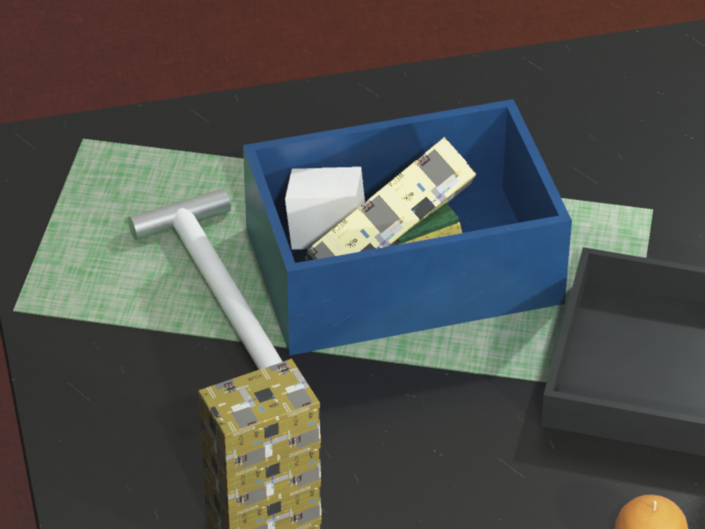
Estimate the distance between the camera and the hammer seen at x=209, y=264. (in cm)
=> 260 cm.
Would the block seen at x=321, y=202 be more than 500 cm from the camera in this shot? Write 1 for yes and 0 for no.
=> 0
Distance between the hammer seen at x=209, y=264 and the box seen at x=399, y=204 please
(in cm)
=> 22 cm.
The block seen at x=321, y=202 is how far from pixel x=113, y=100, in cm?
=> 149 cm.
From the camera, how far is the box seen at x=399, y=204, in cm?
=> 254 cm.
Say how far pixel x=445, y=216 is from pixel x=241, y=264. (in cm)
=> 24 cm.
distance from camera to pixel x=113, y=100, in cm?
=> 400 cm.
